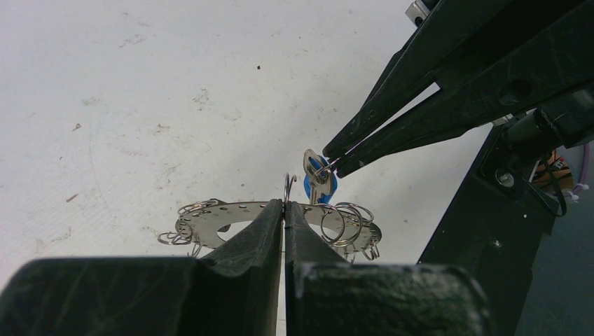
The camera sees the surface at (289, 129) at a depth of 42 centimetres.
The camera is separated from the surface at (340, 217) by 17 centimetres.
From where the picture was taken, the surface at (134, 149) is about 36 centimetres away.
